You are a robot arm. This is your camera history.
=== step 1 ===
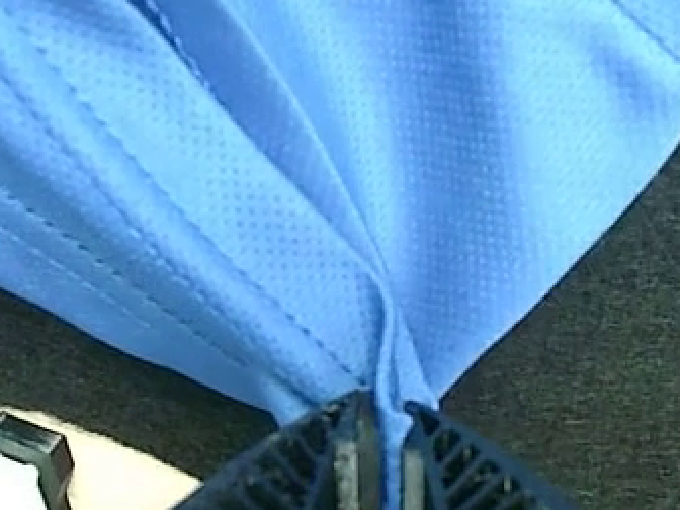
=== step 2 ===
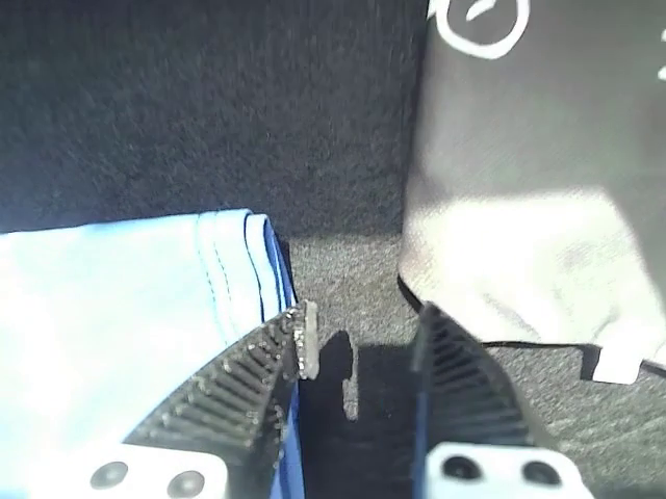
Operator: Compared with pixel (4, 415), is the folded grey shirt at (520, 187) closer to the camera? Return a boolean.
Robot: true
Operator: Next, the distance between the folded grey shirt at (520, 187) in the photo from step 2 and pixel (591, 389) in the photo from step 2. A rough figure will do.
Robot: 95 millimeters
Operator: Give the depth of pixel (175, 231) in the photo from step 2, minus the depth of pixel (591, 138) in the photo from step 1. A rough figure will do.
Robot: 35 millimeters
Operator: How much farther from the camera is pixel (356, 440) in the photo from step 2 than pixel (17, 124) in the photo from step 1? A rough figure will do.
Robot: 51 millimeters
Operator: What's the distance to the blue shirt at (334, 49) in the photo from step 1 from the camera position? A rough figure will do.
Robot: 140 millimeters
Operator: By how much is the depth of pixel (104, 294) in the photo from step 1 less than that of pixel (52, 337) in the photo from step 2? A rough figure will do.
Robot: 27 millimeters
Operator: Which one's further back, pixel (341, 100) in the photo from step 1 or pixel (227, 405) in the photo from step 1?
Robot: pixel (227, 405) in the photo from step 1
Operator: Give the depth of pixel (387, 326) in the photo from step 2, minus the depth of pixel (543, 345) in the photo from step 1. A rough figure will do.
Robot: 27 millimeters
